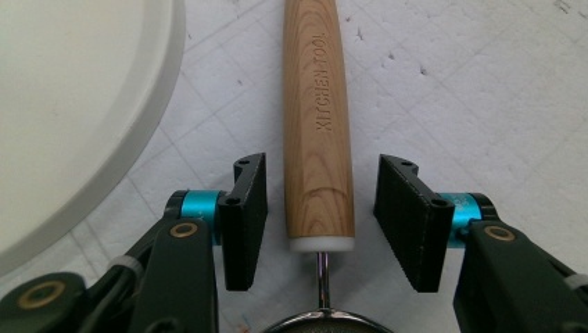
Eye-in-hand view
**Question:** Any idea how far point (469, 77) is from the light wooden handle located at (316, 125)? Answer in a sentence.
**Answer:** The actual distance between point (469, 77) and the light wooden handle located at (316, 125) is close to 8.1 cm.

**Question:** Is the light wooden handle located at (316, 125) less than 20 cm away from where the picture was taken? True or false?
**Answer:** true

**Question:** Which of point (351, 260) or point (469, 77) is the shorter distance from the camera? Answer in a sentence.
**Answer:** Point (351, 260) and point (469, 77) differ in depth, and the closer of them is point (351, 260).

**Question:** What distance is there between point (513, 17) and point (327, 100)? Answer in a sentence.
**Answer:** Taking depth into account, point (513, 17) and point (327, 100) are 10.9 cm apart.

